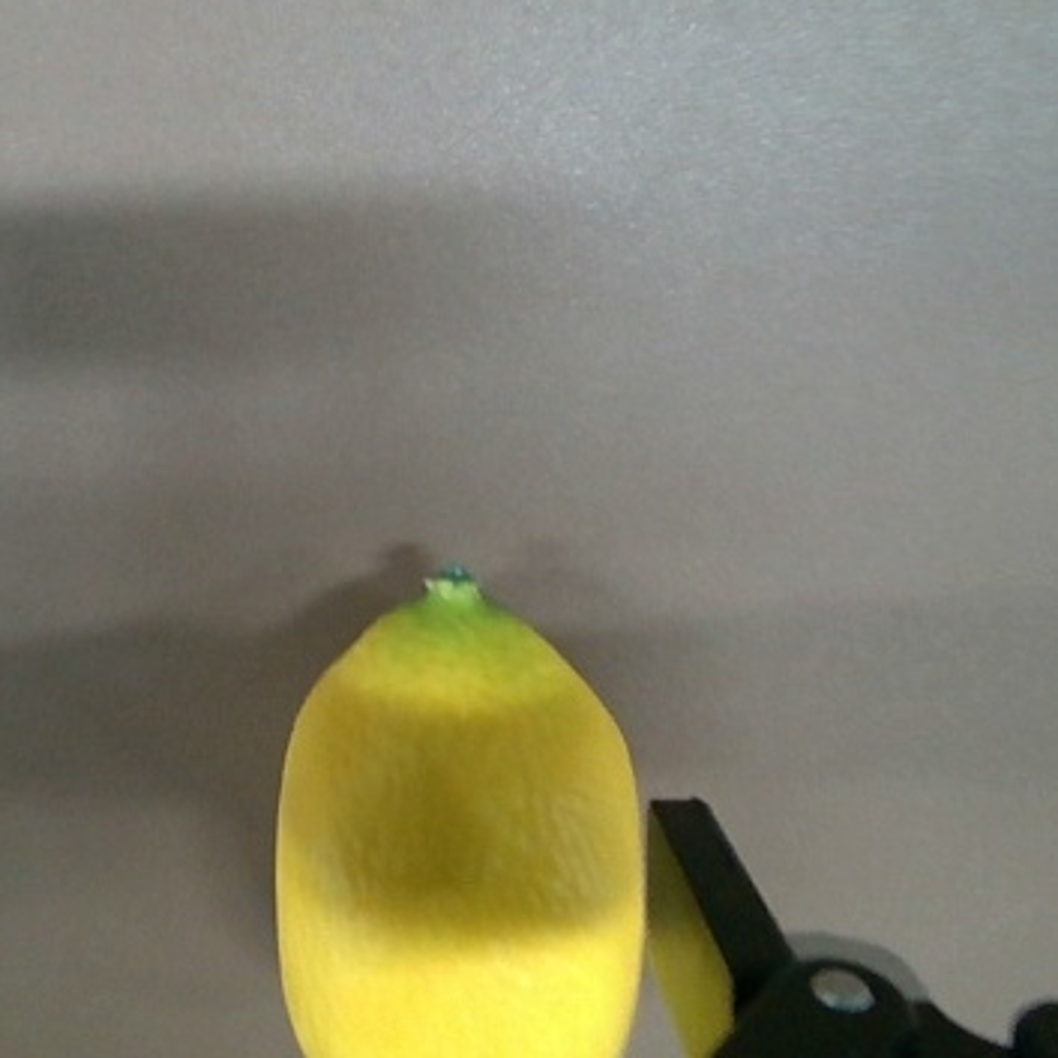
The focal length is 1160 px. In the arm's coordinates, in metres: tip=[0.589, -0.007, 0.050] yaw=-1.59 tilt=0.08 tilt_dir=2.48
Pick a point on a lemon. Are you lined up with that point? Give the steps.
Lemon: pixel (460, 831)
Where the gripper would land: (312, 797)
Gap right in the image ≈ 0.021 m
Gap up in the image ≈ -0.001 m
Image right, in the arm's axes = (cos(yaw), sin(yaw)) = (cos(-1.59), sin(-1.59)) = (-0.019, -1.000)
Image up, in the arm's axes = (-sin(yaw), cos(yaw)) = (1.000, -0.019)
Move = gap right × image right + gap up × image up = 0.021 × (-0.019, -1.000) + (-0.001) × (1.000, -0.019) = (-0.001, -0.021) m
Target = tip + move = (0.589, -0.007) + (-0.001, -0.021) = (0.588, -0.028) m
Distance to move = √((-0.001)² + (-0.021)²) = 0.021 m
Lined up (within 0.02 m)? 0.021 ≥ 0.02, so no
